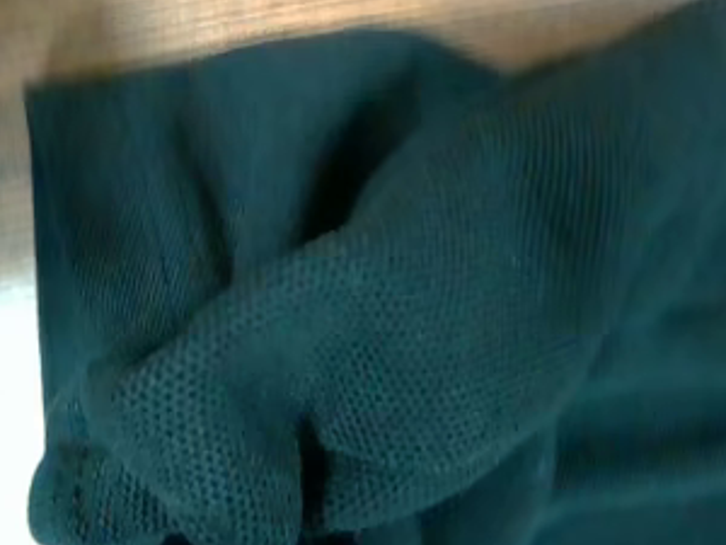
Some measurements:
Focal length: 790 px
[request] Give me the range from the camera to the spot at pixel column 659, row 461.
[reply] Approximately 17 centimeters
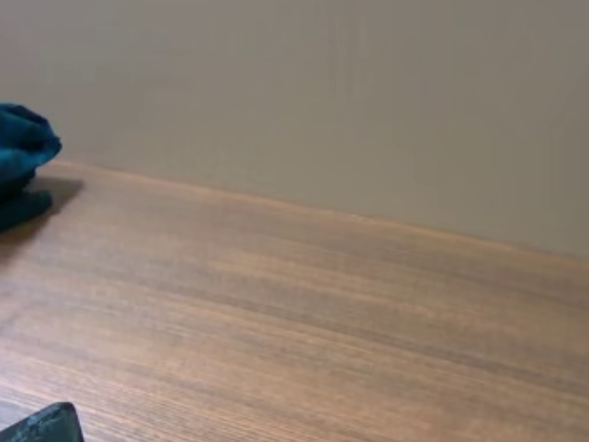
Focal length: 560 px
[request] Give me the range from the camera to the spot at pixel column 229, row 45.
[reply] Approximately 64 centimeters
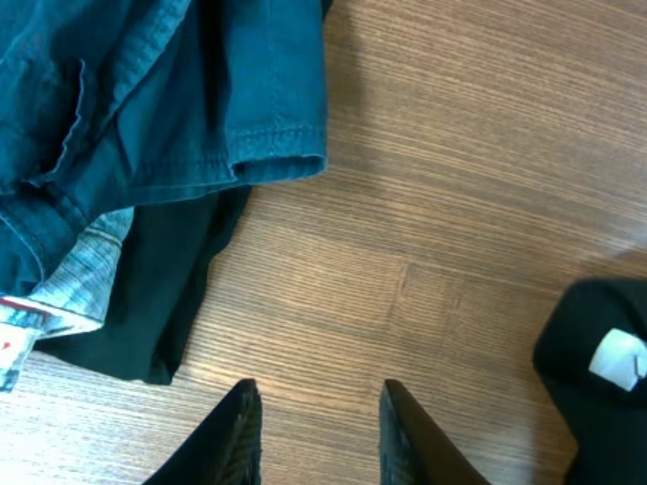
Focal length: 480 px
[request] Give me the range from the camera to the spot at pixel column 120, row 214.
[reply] Approximately 22 centimeters
